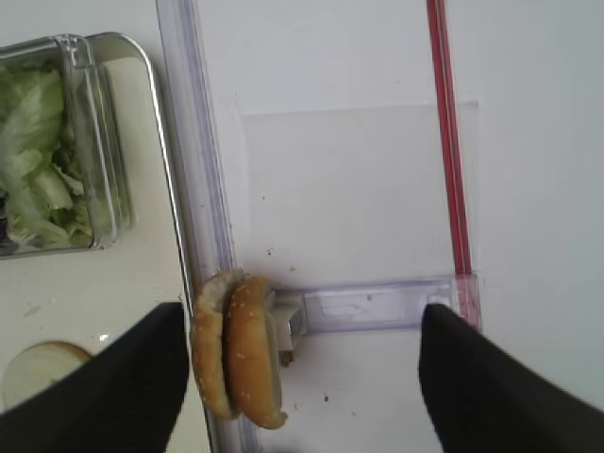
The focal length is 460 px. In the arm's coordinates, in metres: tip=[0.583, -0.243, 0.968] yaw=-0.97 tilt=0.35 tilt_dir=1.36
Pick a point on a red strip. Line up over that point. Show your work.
Red strip: pixel (437, 21)
Spot straight below the gripper: (374, 224)
Error right in the picture ~ 0.035 m
Error up in the picture ~ 0.130 m
Picture right, in the arm's axes = (cos(yaw), sin(yaw)) = (cos(-0.97), sin(-0.97)) = (0.565, -0.825)
Picture up, in the arm's axes = (-sin(yaw), cos(yaw)) = (0.825, 0.565)
Move = error right * picture right + error up * picture up = 0.035 * (0.565, -0.825) + 0.130 * (0.825, 0.565) = (0.127, 0.045) m
Target = tip + move = (0.583, -0.243) + (0.127, 0.045) = (0.710, -0.198) m
Length of the move = sqrt(0.127**2 + 0.045**2) = 0.135 m
Lined up already (within 0.02 m)? 0.135 >= 0.02, so no
